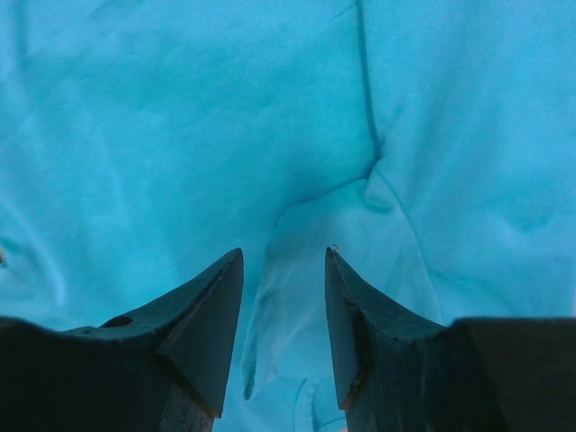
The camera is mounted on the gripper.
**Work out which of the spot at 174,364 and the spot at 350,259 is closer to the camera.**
The spot at 174,364

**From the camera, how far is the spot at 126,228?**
19.6 centimeters

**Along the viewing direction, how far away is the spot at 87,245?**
19.9 centimeters

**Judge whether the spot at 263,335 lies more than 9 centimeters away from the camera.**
Yep

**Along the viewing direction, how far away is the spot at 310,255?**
18.3 centimeters

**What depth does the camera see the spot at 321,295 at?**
20.0 centimeters

